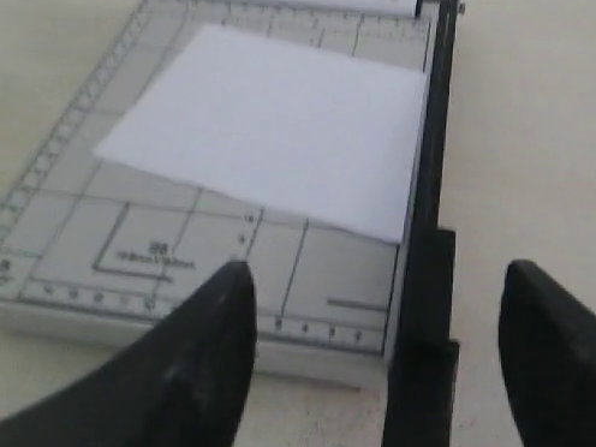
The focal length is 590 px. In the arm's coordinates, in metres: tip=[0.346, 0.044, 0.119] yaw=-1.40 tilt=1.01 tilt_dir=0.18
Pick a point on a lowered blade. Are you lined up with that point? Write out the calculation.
Lowered blade: pixel (433, 121)
Spot straight below the gripper: (377, 441)
Gap right in the image ≈ 0.024 m
Gap up in the image ≈ 0.130 m
Image right, in the arm's axes = (cos(yaw), sin(yaw)) = (cos(-1.40), sin(-1.40)) = (0.170, -0.985)
Image up, in the arm's axes = (-sin(yaw), cos(yaw)) = (0.985, 0.170)
Move = gap right × image right + gap up × image up = 0.024 × (0.170, -0.985) + 0.130 × (0.985, 0.170) = (0.132, -0.002) m
Target = tip + move = (0.346, 0.044) + (0.132, -0.002) = (0.478, 0.042) m
Length of the move = √(0.132² + (-0.002)²) = 0.132 m
Lined up (within 0.02 m)? 0.132 ≥ 0.02, so no
